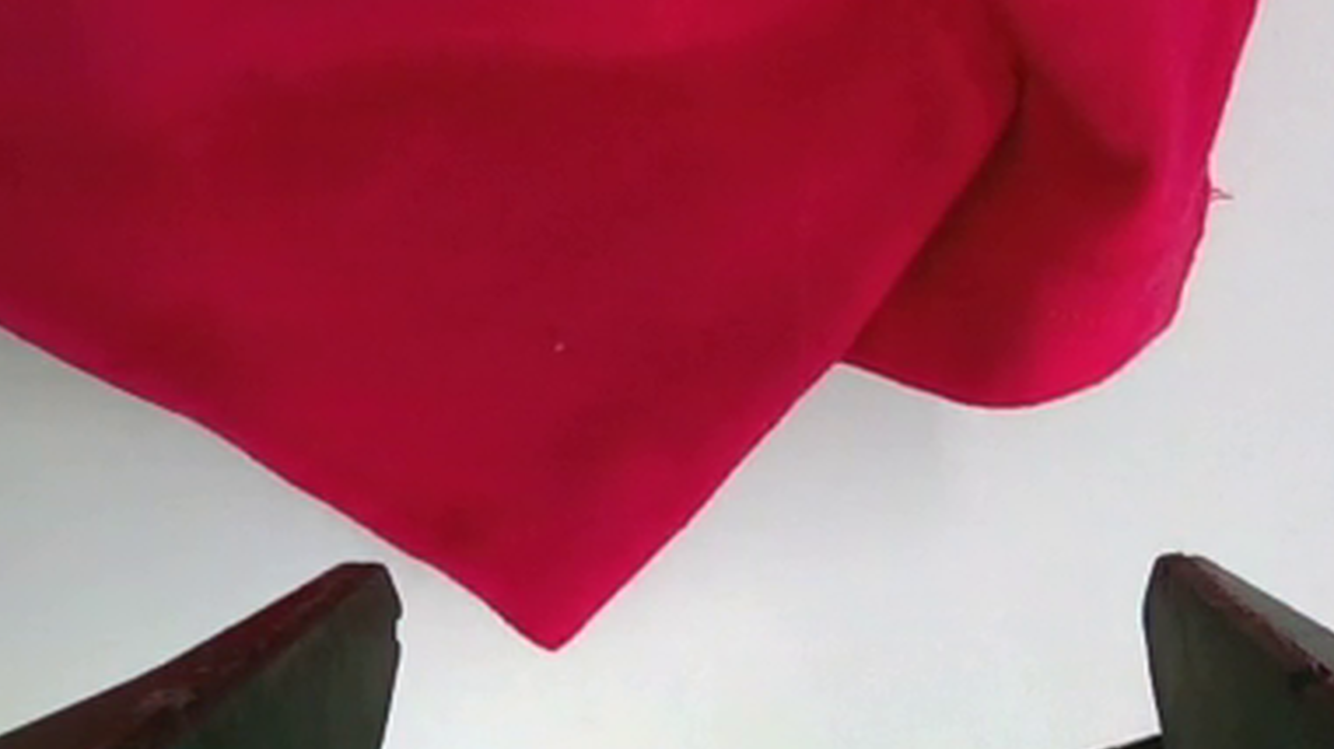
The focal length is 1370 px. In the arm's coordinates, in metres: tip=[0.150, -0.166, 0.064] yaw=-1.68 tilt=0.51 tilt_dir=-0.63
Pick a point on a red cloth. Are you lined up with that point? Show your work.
Red cloth: pixel (463, 29)
Spot straight below the gripper: (687, 436)
Offset right in the image ≈ -0.023 m
Offset up in the image ≈ 0.054 m
Image right, in the arm's axes = (cos(yaw), sin(yaw)) = (cos(-1.68), sin(-1.68)) = (-0.109, -0.994)
Image up, in the arm's axes = (-sin(yaw), cos(yaw)) = (0.994, -0.109)
Move = offset right * image right + offset up * image up = -0.023 * (-0.109, -0.994) + 0.054 * (0.994, -0.109) = (0.056, 0.017) m
New position = tip + move = (0.150, -0.166) + (0.056, 0.017) = (0.206, -0.149) m
Distance to move = sqrt(0.056^2 + 0.017^2) = 0.059 m
Lined up (within 0.02 m)? 0.059 >= 0.02, so no
